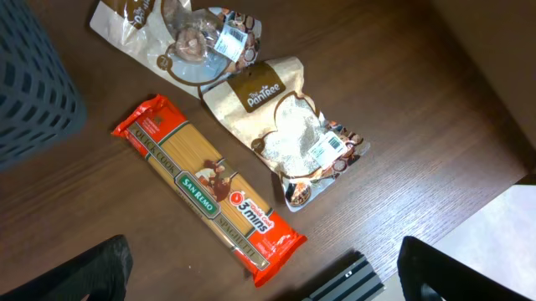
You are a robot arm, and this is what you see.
Lateral offset, tool tip to the red spaghetti packet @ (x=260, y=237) (cm)?
Left by 1.0 cm.
How much more forward travel do the fingers need to be level with the red spaghetti packet (cm)?
About 22.7 cm.
